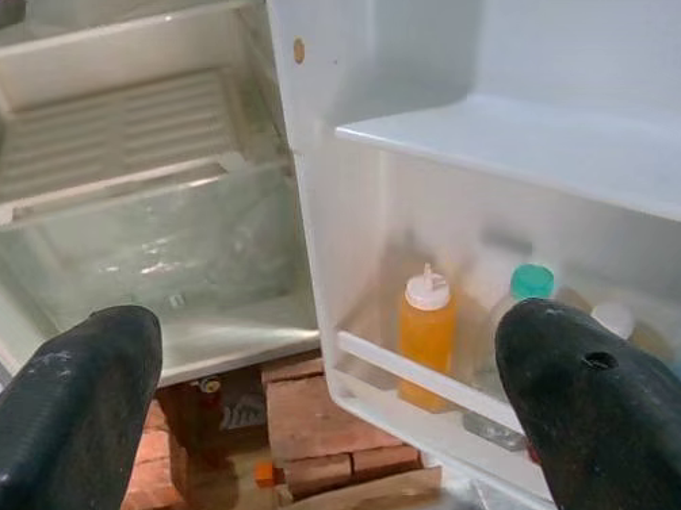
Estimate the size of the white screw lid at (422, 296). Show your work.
Physical span ≈ 3.8 cm
Edge pixels: (412, 307), (443, 276)
Apparent span = sqrt((443 - 412)^2 + (307 - 276)^2) = 44 px
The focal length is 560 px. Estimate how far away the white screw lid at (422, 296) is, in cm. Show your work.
Distance = focal length * physical span / apparent span = 560 * 3.8 / 44 = 48.4 cm
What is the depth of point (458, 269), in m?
0.47
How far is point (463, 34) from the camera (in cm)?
35.2
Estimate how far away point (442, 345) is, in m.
0.51
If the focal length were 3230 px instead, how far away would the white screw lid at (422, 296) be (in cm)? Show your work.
Distance = focal length * physical span / apparent span = 3230 * 3.8 / 44 = 279.0 cm
